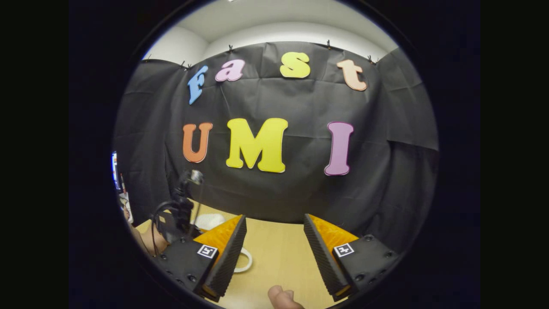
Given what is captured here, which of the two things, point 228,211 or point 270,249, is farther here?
point 228,211

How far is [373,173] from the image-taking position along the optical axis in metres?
0.69

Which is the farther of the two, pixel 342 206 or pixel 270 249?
pixel 342 206

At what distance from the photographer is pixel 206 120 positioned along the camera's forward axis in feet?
2.74

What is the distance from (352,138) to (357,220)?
0.59 meters

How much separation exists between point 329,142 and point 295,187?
1.055ft

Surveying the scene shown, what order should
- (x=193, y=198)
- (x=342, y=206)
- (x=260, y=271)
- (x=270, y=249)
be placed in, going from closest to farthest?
(x=260, y=271) < (x=270, y=249) < (x=342, y=206) < (x=193, y=198)

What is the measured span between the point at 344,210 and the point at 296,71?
0.99m

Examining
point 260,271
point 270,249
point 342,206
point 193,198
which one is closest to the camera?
point 260,271

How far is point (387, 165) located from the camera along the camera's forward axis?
66.2cm

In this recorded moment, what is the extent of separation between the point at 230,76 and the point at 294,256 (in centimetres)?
123.6

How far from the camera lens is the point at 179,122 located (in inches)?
36.22

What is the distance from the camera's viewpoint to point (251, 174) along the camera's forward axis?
0.78 m

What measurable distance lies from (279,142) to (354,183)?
1.637 ft

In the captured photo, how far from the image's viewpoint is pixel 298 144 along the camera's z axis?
694 millimetres

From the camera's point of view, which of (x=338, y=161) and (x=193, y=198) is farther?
(x=193, y=198)

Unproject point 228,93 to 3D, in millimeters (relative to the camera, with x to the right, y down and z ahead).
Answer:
(-272, -537, 757)

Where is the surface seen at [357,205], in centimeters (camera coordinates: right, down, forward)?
(53.3, 26.3, 71.9)

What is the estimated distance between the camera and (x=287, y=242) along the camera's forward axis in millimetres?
640

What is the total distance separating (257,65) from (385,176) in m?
1.15

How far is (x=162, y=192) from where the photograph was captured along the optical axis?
990 mm

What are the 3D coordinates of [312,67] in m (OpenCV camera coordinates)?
(0.252, -0.688, 0.626)

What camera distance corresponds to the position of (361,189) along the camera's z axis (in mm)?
709
